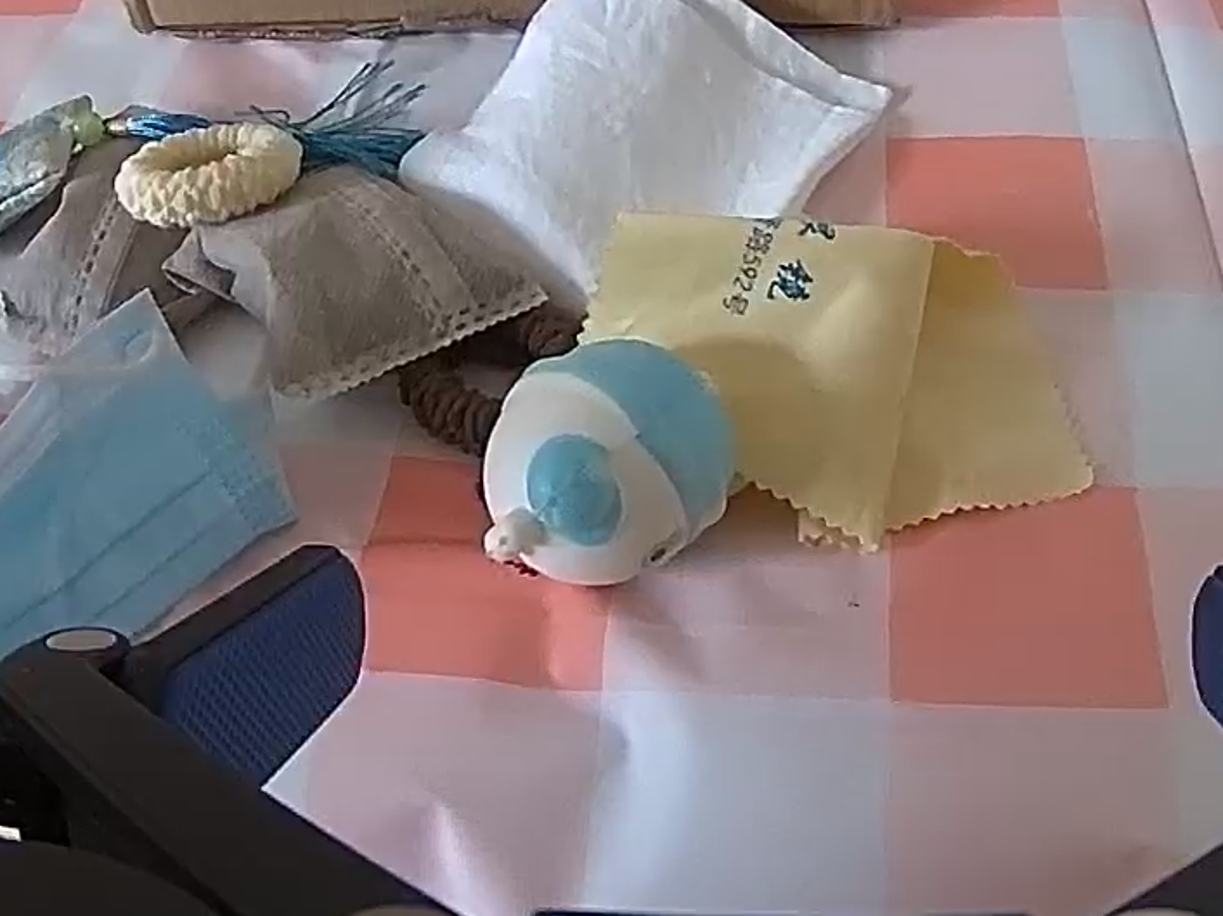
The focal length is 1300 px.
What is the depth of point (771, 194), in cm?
33.1
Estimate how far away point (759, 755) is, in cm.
23.2
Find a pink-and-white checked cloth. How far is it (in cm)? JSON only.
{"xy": [965, 717], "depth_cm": 23.9}
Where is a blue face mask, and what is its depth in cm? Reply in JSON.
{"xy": [118, 483], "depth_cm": 23.9}
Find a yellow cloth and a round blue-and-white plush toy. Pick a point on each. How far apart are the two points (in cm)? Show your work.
Yellow cloth: at (879, 366), depth ≈ 26.8 cm
Round blue-and-white plush toy: at (610, 444), depth ≈ 23.3 cm
Gap in the image plane ≈ 5.3 cm
Depth gap = 26.8 - 23.3 = 3.5 cm
Total distance = sqrt(gap in the image plane^2 + depth gap^2) = sqrt(5.3^2 + 3.5^2) = 6.4 cm
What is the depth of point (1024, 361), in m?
0.30
